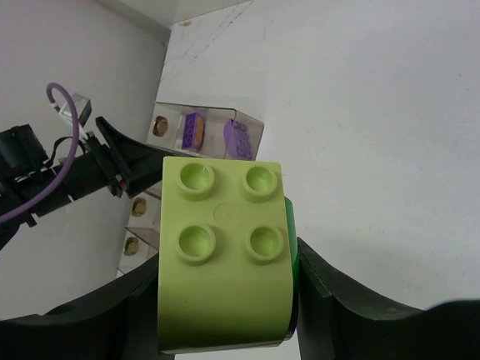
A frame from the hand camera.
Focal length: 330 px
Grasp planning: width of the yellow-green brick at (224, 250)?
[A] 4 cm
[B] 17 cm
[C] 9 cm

A

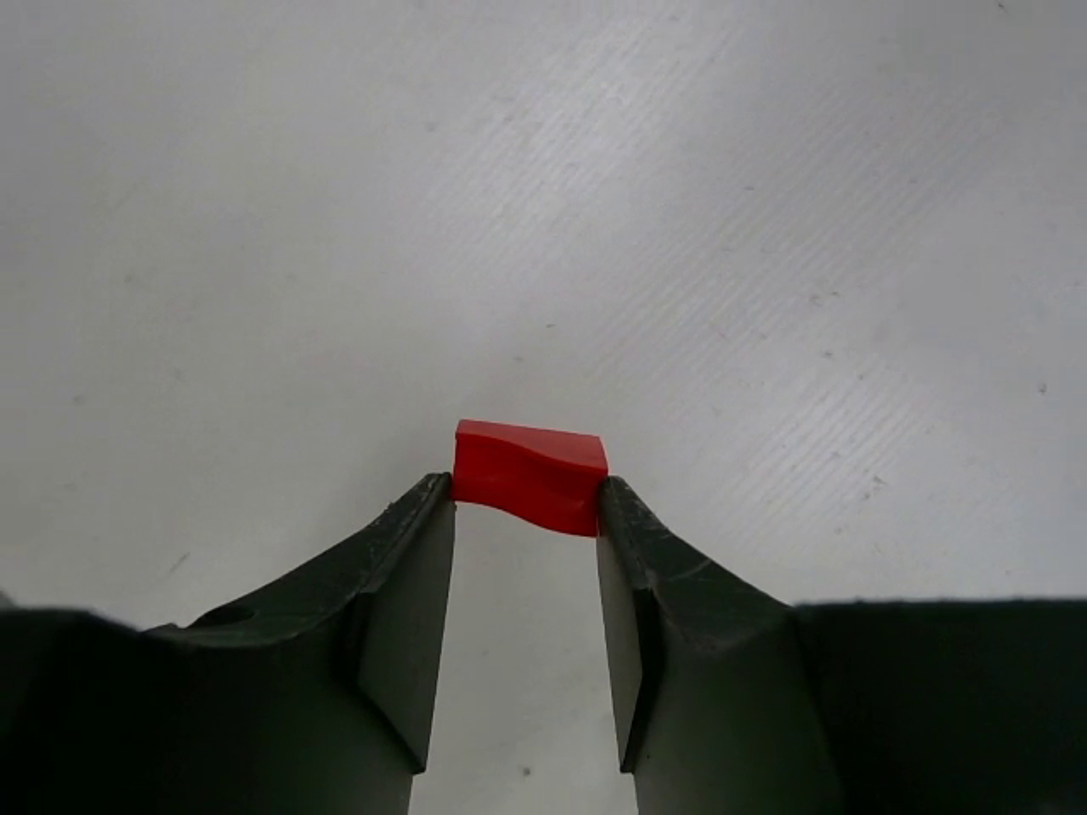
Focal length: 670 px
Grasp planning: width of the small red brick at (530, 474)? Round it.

2 cm.

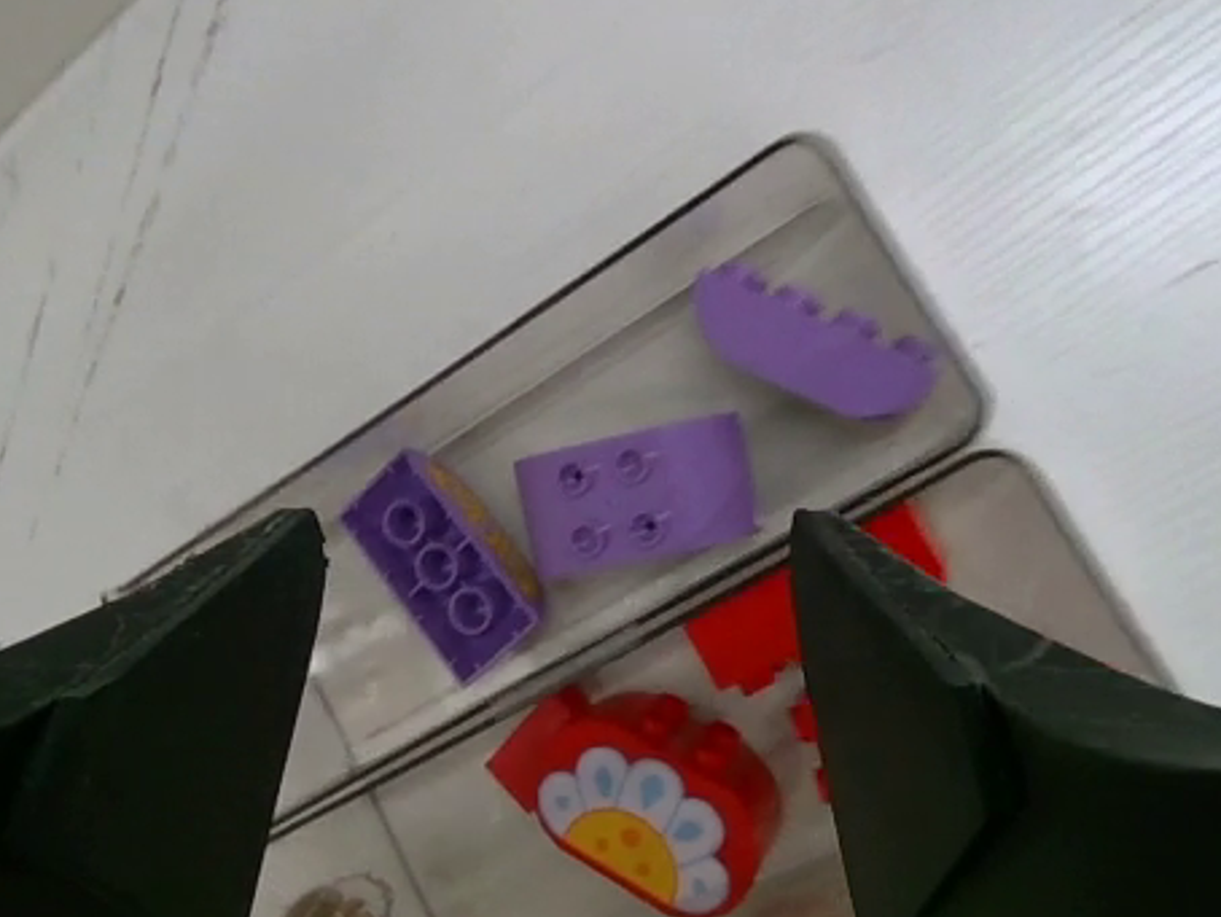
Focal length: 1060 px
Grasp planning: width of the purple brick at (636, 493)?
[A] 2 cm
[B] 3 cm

B

